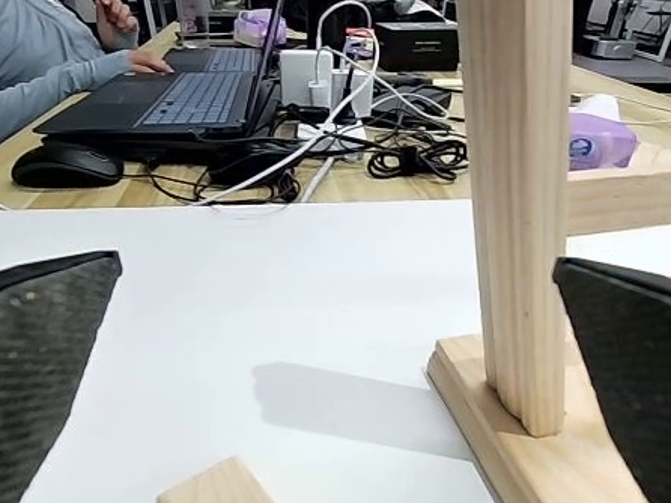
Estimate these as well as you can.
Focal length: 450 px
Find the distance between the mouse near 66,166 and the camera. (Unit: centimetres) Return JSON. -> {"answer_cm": 49.6}
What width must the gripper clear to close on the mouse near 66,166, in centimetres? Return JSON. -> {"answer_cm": 4.9}
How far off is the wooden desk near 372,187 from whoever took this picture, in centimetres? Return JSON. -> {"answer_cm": 53.9}
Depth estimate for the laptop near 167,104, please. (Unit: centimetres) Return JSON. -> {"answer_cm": 68.0}
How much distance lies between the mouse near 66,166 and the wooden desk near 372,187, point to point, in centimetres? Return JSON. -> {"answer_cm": 33.8}
